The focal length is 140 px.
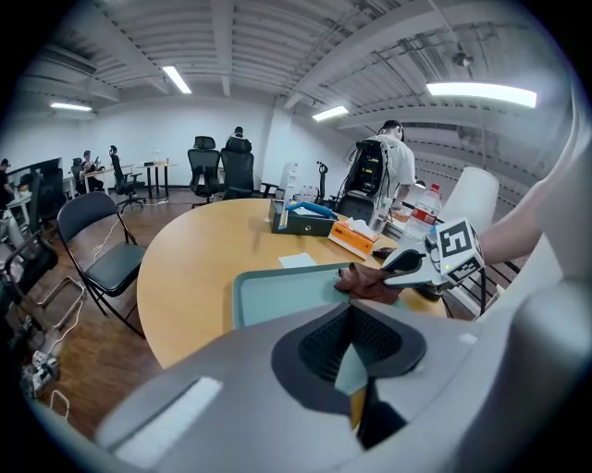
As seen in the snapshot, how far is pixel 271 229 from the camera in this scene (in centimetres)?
46.3

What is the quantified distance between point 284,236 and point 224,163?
1.416 meters

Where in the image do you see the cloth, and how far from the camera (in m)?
[365, 282], 0.248 m

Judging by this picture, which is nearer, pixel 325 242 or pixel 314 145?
pixel 325 242

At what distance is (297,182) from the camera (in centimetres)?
402.8

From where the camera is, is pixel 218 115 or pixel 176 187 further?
pixel 176 187

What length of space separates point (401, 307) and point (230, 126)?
4317 mm

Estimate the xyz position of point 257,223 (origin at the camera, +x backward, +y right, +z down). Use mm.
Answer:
(-502, -152, -47)

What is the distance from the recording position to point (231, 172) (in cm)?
140.5

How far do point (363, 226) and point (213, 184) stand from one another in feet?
7.143

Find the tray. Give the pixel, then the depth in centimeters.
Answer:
(278, 291), 25.2 centimeters

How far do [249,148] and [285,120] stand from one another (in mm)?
2597

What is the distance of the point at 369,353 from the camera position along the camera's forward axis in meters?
0.071

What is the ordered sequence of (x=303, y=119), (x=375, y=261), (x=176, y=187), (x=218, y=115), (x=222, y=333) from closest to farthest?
(x=222, y=333) < (x=375, y=261) < (x=218, y=115) < (x=176, y=187) < (x=303, y=119)

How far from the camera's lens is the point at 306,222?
0.469 metres

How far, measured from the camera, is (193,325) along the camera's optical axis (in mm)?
152

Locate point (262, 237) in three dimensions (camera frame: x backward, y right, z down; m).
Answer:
(-0.416, -0.111, 0.006)

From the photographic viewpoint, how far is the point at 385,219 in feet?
2.086

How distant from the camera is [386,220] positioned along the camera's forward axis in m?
0.648
